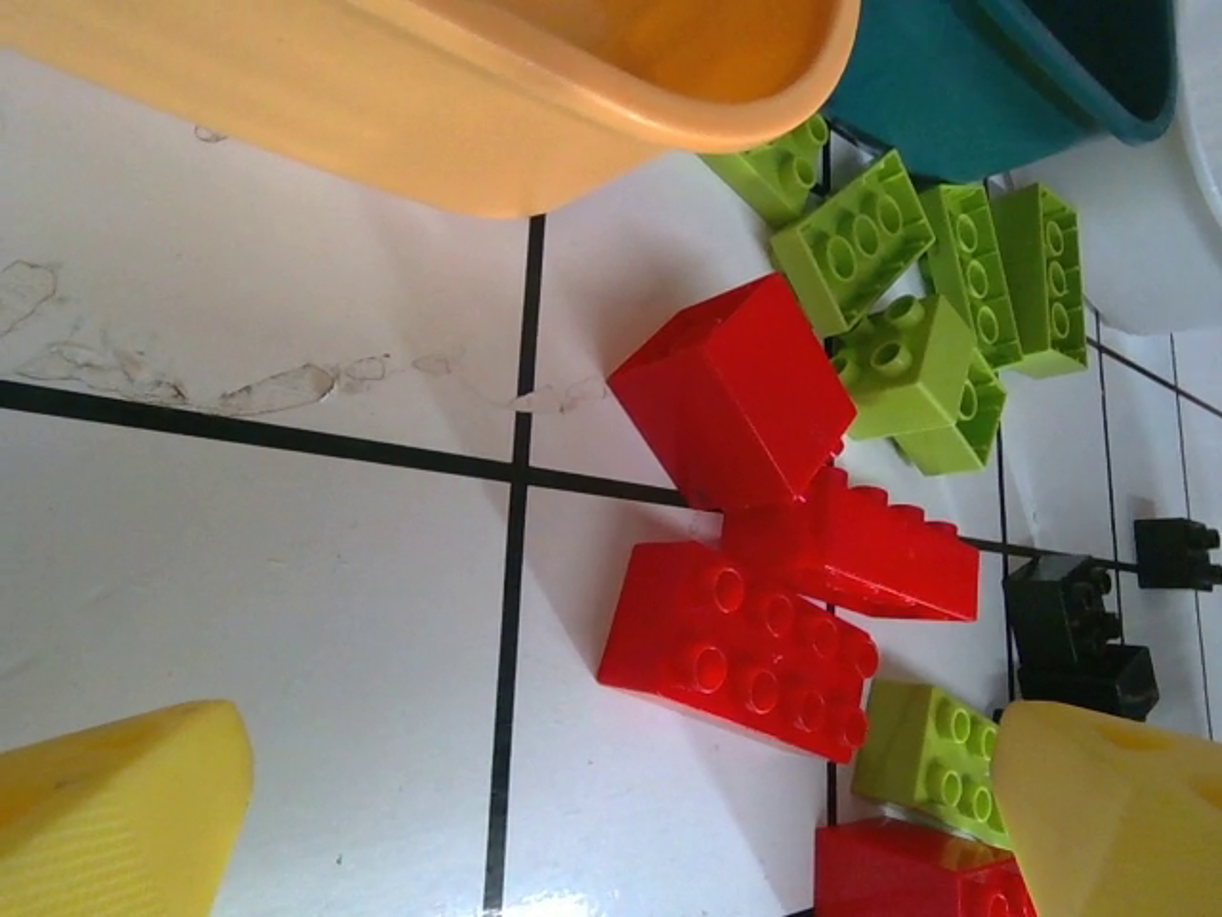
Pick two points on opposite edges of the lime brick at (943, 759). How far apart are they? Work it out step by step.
True span ≈ 3.0 cm
Endpoints: (924, 810), (964, 705)
Span in the image = √((964 - 924)² + (810 - 705)²) = 112 px
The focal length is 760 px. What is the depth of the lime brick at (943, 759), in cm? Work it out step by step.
Depth = focal length × true span / span in the image = 760 × 3.0 / 112 = 20.4 cm
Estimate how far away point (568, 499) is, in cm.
15.9
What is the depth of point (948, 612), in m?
0.19
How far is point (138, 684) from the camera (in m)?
0.11
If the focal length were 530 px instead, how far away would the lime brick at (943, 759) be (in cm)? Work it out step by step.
Depth = focal length × true span / span in the image = 530 × 3.0 / 112 = 14.2 cm
